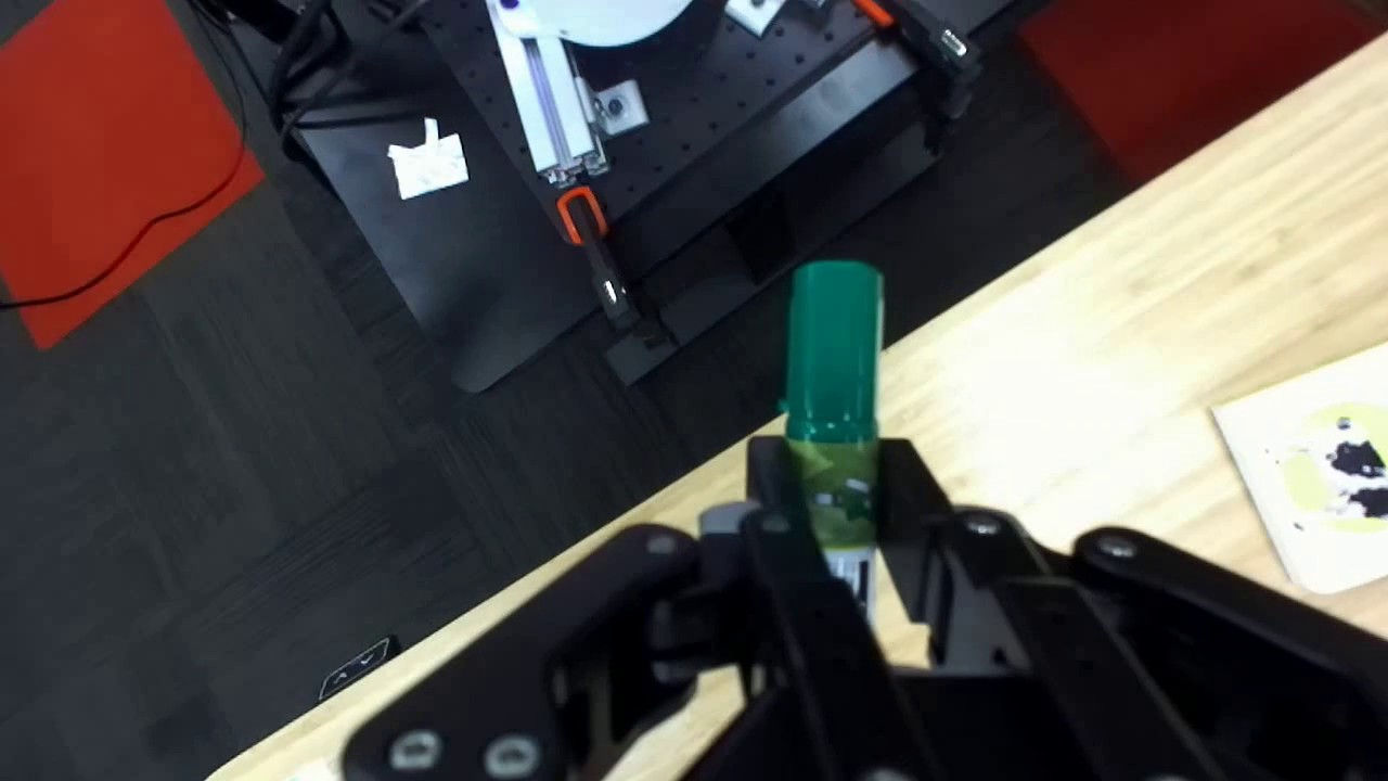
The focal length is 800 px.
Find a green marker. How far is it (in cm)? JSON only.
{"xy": [834, 417], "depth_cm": 15.7}
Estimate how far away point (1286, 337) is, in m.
0.370
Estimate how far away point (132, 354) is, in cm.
152.1
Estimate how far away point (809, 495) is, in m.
0.155
